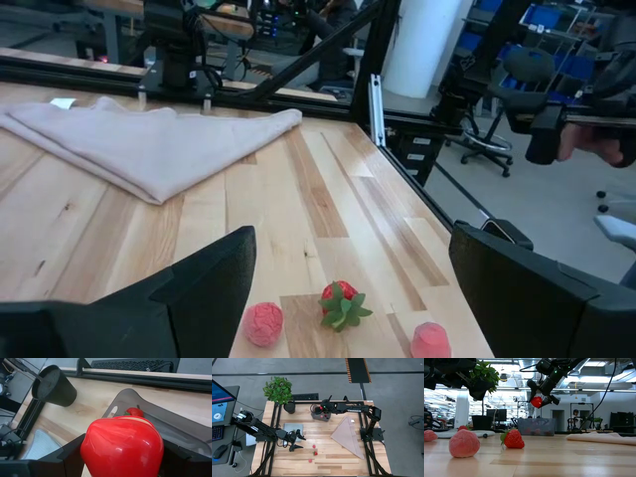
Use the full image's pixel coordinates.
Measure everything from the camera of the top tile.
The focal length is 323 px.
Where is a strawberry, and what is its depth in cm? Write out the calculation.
Pixel: (341, 301)
Opposite edges: (321, 312), (365, 296)
Size in the image = √((365 − 321)² + (312 − 296)²) = 47 px
Actual size ≈ 3.7 cm
Distance from the camera = focal length × actual size ÷ size in the image = 323 × 3.7 ÷ 47 = 25.4 cm
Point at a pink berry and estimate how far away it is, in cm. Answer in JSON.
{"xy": [264, 323], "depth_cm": 22.4}
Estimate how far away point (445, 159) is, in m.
3.14
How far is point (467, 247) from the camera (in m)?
0.09
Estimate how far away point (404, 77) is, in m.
4.76
